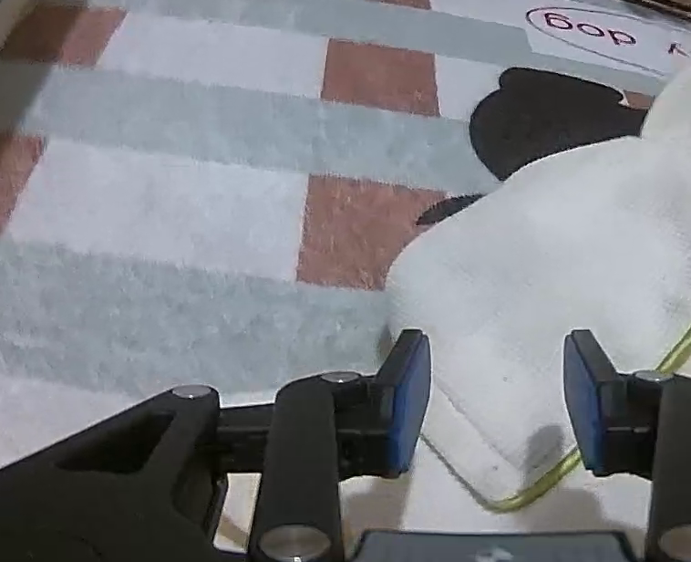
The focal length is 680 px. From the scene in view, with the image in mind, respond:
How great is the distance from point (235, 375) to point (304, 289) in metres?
0.053

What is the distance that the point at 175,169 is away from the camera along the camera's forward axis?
0.335m

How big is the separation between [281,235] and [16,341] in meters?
0.130

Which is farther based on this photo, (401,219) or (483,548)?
(401,219)

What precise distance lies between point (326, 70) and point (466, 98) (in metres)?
0.089

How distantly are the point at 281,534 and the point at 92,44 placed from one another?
0.398 metres

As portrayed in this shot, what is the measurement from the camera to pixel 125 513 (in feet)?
0.233

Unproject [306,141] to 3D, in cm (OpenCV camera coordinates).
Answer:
(-2.2, -7.4, 36.3)

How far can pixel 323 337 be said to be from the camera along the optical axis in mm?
281

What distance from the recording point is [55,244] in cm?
29.3

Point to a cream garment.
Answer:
(665, 227)

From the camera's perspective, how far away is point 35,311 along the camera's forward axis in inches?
10.58

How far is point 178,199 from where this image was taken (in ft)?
1.057

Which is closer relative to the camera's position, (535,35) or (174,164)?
(174,164)

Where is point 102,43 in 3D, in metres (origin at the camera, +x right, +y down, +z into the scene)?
(-0.159, -0.142, 0.396)

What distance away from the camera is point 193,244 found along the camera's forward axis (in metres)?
0.306

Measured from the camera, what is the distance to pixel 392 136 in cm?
37.6

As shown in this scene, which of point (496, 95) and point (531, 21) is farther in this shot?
point (531, 21)
